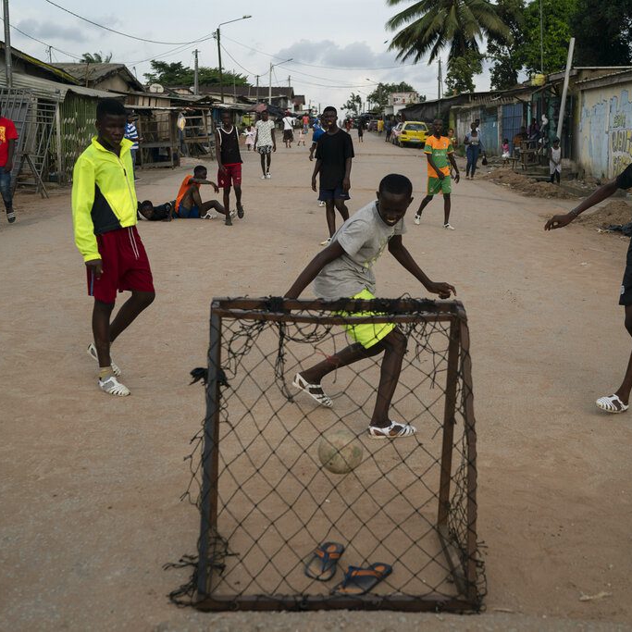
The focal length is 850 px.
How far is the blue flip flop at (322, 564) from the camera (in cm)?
349.8
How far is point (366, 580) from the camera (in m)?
3.38
